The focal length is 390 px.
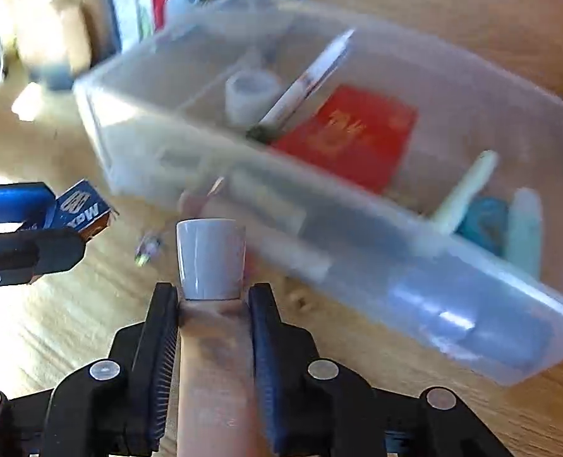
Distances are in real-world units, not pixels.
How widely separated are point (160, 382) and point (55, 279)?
137 millimetres

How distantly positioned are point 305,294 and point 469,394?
98mm

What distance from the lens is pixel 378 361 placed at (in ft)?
0.562

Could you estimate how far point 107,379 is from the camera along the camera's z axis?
71 mm

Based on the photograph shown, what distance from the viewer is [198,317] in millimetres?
105

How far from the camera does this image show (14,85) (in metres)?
0.288

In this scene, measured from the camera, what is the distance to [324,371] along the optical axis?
3.20 inches

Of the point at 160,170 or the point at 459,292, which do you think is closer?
the point at 459,292

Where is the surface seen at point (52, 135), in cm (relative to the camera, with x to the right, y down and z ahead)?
(-16.8, -6.9, 24.8)

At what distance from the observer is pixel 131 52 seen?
0.175m

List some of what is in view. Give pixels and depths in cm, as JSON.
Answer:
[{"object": "white cap", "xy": [211, 261], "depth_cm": 10.8}, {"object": "box", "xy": [64, 223], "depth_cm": 13.3}, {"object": "bin", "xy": [342, 216], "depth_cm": 13.8}]

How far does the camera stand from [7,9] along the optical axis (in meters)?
0.210

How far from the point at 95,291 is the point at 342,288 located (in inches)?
4.75

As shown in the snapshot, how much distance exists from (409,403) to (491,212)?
0.164 m

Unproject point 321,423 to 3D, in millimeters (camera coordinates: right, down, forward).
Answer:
(10, 40, 73)

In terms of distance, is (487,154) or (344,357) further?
(487,154)

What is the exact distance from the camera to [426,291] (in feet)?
0.479

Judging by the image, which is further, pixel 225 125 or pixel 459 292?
pixel 225 125
